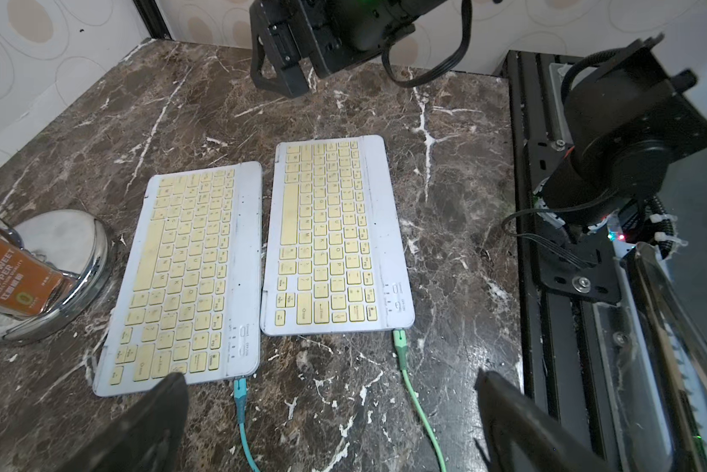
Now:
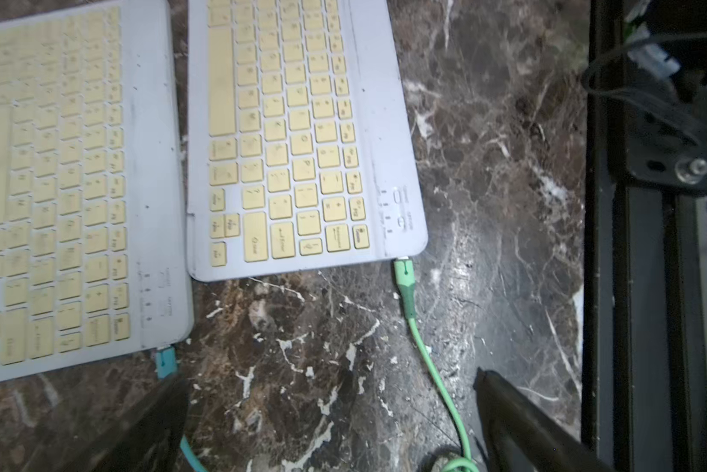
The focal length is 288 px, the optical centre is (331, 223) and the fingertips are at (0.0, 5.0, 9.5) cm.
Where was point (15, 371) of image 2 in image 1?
[140, 386]
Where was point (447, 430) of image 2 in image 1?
[430, 456]
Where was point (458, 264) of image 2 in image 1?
[435, 336]
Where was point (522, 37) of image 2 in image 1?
[473, 198]
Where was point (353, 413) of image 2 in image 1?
[364, 437]
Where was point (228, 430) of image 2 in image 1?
[276, 442]
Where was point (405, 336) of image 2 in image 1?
[400, 383]
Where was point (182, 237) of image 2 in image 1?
[258, 305]
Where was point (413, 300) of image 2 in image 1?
[405, 358]
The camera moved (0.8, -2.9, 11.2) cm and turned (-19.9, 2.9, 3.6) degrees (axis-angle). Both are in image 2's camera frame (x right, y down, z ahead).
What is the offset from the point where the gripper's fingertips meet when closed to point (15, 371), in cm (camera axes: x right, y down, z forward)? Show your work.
Match in image 1: (140, 386)
Lens distortion: small
With the camera's turn undone = (140, 386) rotated by (19.9, -2.9, -3.6) degrees = (151, 285)
Disparity in x = 151 - 15 = 136 px
Pixels from centre = 151 - 331 = -180 px
Depth = (focal length · move right - pixels from centre · move ahead) / disparity = (288 · 0.8 - (-180) · 11.2) / 136 = (230.4 - (-2016)) / 136 = 2246.4 / 136 = 16.5 cm
Right of the camera ≈ -18.2 cm
Down from the camera ≈ 8.0 cm
From the fingertips = (right, down, depth) - fingertips = (-18.2, 8.0, 16.5) - (0.0, 5.0, 9.5) = (-18.2, 3.0, 7.0) cm
Would closing now pinch that exact spot? no
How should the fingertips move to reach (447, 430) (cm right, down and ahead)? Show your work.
Match in image 1: (430, 456)
Lens distortion: small
With the camera's turn undone = (430, 456) rotated by (19.9, -2.9, -3.6) degrees = (407, 316)
Disparity in y = 316 - 430 = -114 px
Pixels from centre = 316 - 223 = 93 px
Depth = (focal length · move down - pixels from centre · move ahead) / disparity = (288 · (-2.9) - 93 · 11.2) / (-114) = (-835.2 - 1041.6) / (-114) = -1876.8 / (-114) = 16.5 cm
Right of the camera ≈ 6.7 cm
Down from the camera ≈ 11.1 cm
From the fingertips = (right, down, depth) - fingertips = (6.7, 11.1, 16.5) - (0.0, 5.0, 9.5) = (6.7, 6.1, 7.0) cm
Would closing now pinch that exact spot? no
